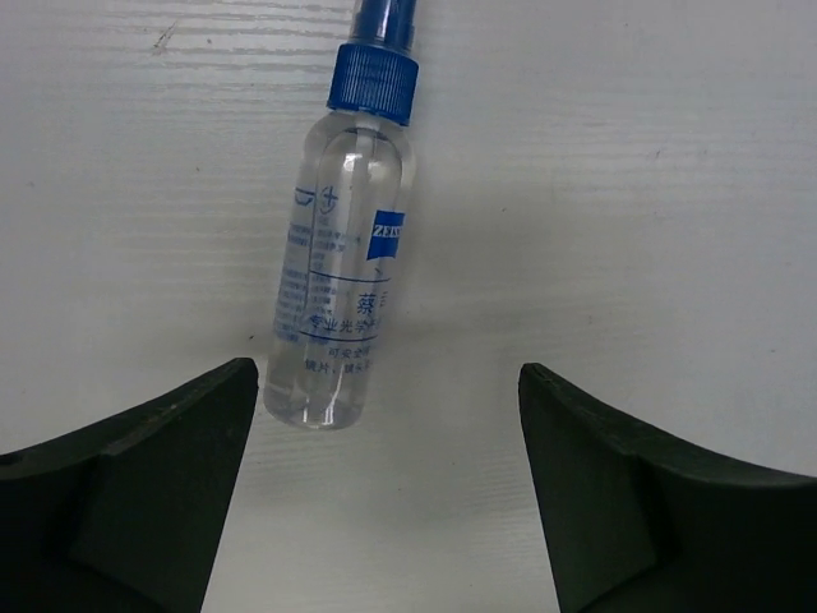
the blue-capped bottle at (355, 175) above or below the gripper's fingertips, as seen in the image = above
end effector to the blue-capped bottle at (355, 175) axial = 32 millimetres
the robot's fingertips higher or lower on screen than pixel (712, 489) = higher
